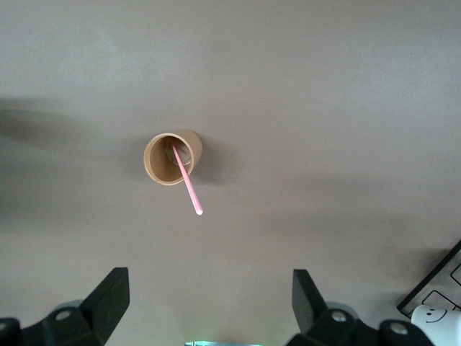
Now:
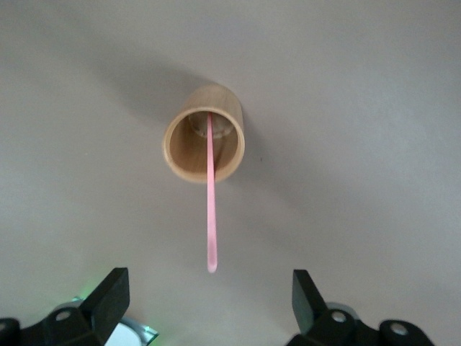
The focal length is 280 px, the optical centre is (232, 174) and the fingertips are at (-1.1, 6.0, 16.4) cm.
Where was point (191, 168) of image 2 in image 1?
[176, 178]
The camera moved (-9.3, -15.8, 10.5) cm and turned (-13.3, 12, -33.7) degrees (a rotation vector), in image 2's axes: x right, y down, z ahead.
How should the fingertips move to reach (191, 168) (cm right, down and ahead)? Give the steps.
In image 1: (176, 178)
Lens distortion: small
With the camera's turn undone = (176, 178) rotated by (13.3, -12, 33.7) degrees = (139, 60)
Shift in y = 60 - 168 = -108 px
Pixels from centre = 60 - 174 = -114 px
Depth = (focal length * move down - pixels from centre * move ahead) / shift = (280 * (-15.8) - (-114) * 10.5) / (-108) = (-4424 - (-1197)) / (-108) = -3227 / (-108) = 29.9 cm
Right of the camera = (x - centre x) * depth / focal length = (191 - 232) * 29.9 / 280 = -4.4 cm
Down from the camera = (y - centre y) * depth / focal length = (168 - 174) * 29.9 / 280 = -0.6 cm
Offset = (right, down, depth) - fingertips = (-4.4, -0.6, 29.9) - (-1.1, 6.0, 16.4) = (-3.3, -6.6, 13.5) cm
Would the fingertips close on that exact spot? no
